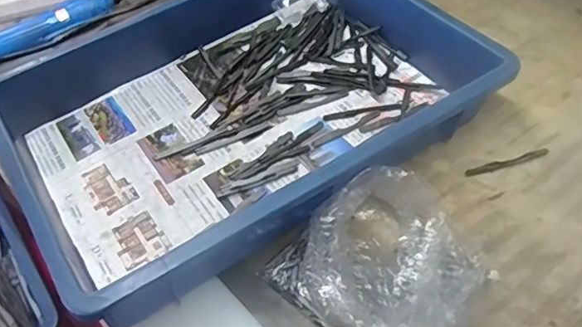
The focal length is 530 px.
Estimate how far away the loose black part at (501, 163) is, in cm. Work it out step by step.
Endpoints: (464, 174), (548, 152)
Real size ≈ 8.1 cm
Size in the image = sqrt((548 - 464)^2 + (174 - 152)^2) = 87 px
Distance from the camera = focal length * real size / size in the image = 530 * 8.1 / 87 = 49.3 cm
